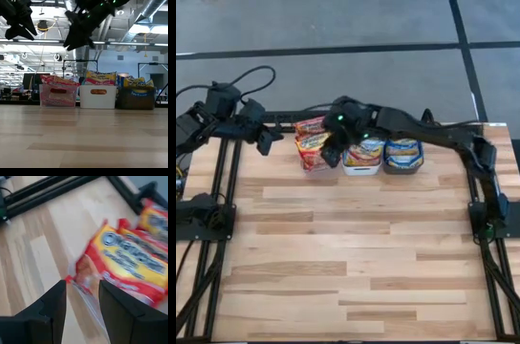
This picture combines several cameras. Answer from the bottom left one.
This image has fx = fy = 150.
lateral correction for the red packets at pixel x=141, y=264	right
